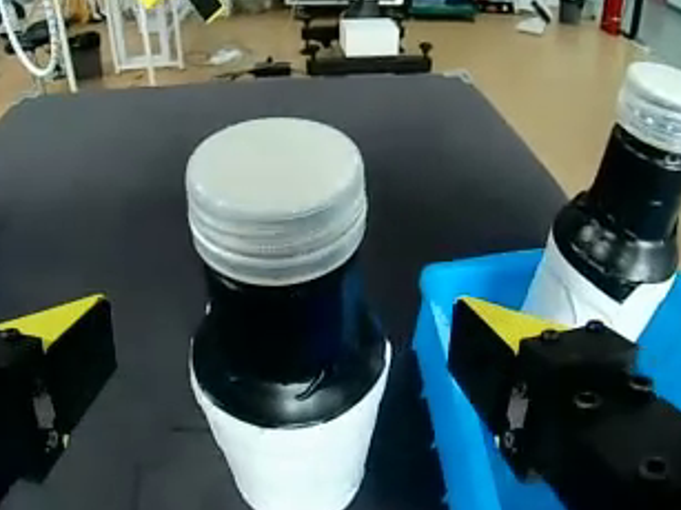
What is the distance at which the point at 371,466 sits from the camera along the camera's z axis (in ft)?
0.790

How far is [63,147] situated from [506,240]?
478mm

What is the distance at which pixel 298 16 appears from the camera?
10.684 feet

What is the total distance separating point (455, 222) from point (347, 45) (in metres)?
2.138

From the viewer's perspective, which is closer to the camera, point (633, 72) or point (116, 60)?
point (633, 72)

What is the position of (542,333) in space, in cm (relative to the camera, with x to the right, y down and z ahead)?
(4.0, 1.7, 8.8)

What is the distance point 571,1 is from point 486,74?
1.802 meters

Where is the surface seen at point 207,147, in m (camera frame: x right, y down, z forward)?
(-0.030, -0.024, 0.100)

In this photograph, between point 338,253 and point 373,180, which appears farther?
point 373,180

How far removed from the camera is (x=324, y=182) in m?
0.094

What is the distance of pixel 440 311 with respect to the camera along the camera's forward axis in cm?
23.7

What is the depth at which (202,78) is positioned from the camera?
2438 millimetres

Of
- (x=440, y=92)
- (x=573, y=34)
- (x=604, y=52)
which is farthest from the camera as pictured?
(x=573, y=34)

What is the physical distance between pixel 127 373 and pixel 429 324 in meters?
0.186

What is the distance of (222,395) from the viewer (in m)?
0.128

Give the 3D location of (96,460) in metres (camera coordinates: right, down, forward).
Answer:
(-0.132, 0.127, 0.226)

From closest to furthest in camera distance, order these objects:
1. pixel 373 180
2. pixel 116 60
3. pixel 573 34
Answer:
1. pixel 373 180
2. pixel 116 60
3. pixel 573 34

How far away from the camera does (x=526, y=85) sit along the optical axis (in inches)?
96.64

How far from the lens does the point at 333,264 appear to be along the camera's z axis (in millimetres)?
101

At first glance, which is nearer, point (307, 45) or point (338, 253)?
point (338, 253)

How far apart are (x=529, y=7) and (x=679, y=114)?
4431 mm

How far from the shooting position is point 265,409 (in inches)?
4.92

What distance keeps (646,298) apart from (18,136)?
2.078 ft
